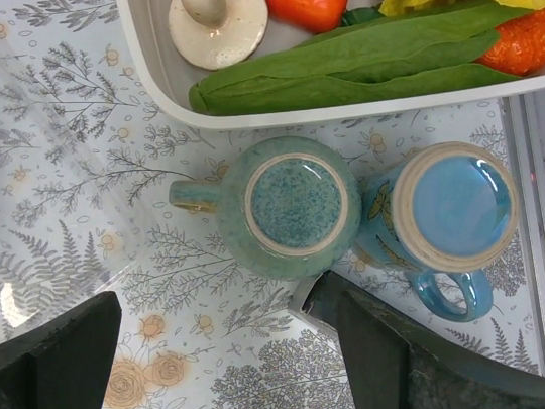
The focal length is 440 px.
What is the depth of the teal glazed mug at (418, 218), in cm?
27.9
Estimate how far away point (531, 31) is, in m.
0.323
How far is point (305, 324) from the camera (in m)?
0.383
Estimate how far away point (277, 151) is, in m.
0.301
